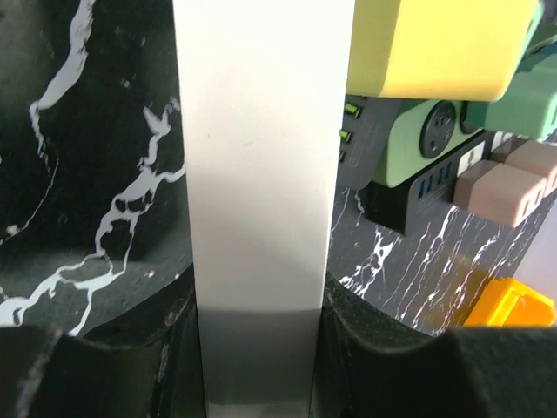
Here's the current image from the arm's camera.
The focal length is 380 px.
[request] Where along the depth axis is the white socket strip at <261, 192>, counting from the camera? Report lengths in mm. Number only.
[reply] 83
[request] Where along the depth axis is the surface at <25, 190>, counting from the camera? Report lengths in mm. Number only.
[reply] 127
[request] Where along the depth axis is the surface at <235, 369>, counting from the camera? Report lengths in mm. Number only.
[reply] 103
